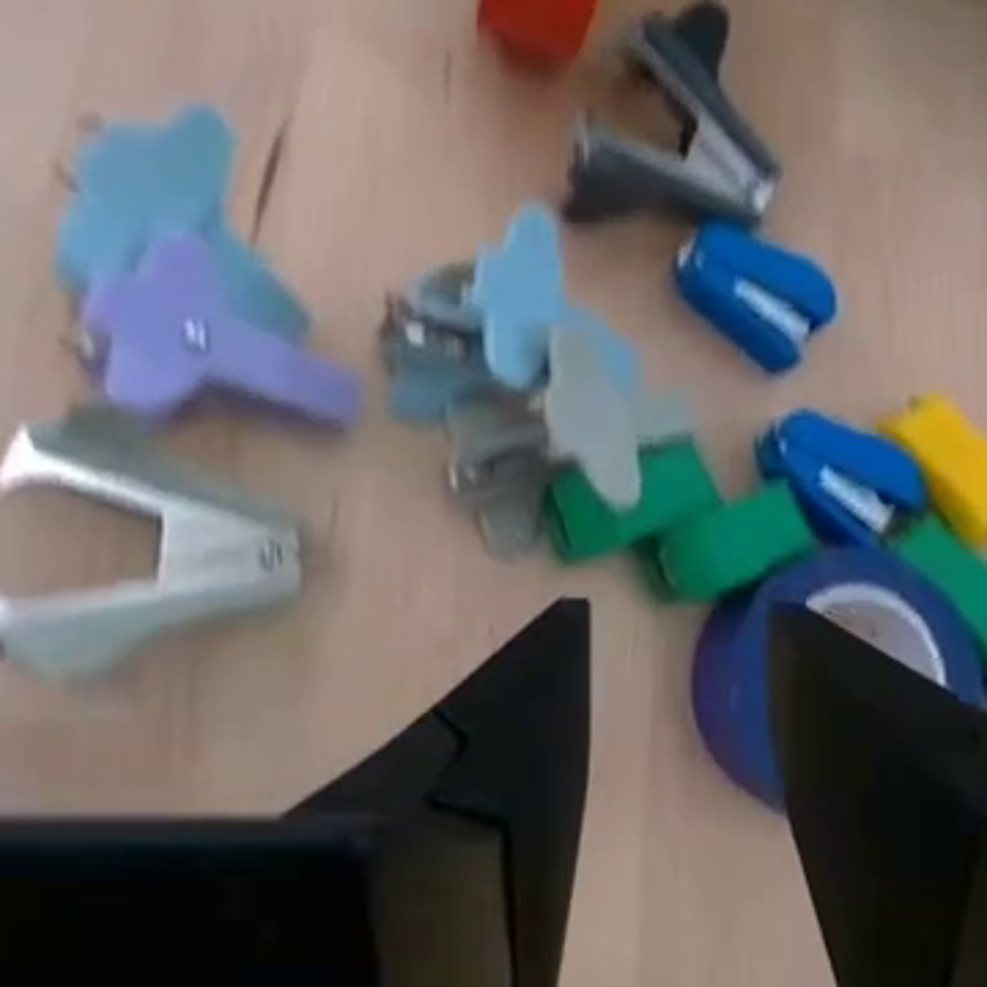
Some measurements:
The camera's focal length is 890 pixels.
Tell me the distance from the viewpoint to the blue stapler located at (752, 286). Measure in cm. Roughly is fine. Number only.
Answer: 21
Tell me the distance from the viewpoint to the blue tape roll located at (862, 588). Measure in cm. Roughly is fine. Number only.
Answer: 20
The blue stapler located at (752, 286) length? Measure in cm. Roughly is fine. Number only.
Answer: 4
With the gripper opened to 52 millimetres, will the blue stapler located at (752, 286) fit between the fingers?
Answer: Yes.
